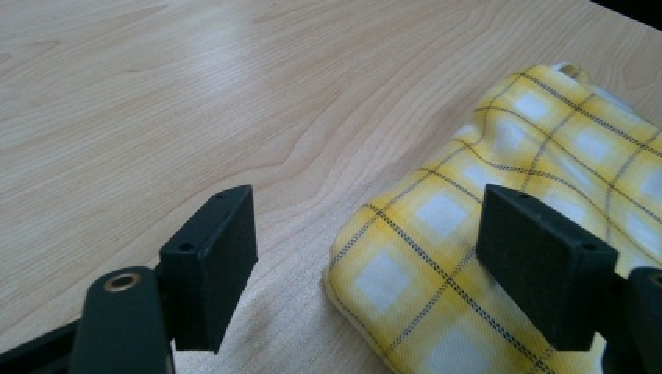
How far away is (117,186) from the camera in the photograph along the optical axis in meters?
0.152

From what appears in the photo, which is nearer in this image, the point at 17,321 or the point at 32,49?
the point at 17,321

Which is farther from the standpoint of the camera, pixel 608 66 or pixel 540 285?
pixel 608 66

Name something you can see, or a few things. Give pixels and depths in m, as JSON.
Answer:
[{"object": "cloth", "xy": [469, 257], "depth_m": 0.098}]

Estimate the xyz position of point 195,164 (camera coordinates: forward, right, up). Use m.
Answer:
(0.164, -0.066, 0.011)

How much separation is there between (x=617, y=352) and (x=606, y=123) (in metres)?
0.132

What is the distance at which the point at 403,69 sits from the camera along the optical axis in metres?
0.226

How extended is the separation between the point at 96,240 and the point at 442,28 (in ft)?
0.868

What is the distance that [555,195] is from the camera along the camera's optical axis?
4.50 inches

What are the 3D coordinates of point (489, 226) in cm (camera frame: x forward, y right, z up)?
(9.0, 4.2, -1.1)

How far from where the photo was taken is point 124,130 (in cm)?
17.1

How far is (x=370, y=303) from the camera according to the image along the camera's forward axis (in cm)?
10.6

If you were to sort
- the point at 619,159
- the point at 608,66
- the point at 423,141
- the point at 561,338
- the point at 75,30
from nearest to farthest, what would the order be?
the point at 561,338 < the point at 619,159 < the point at 423,141 < the point at 75,30 < the point at 608,66

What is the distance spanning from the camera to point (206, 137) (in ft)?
0.571

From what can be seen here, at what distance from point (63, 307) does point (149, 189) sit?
0.055 meters

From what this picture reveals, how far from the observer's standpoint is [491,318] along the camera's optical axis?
0.316 ft

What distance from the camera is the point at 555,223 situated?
73mm

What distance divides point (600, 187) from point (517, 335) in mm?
90
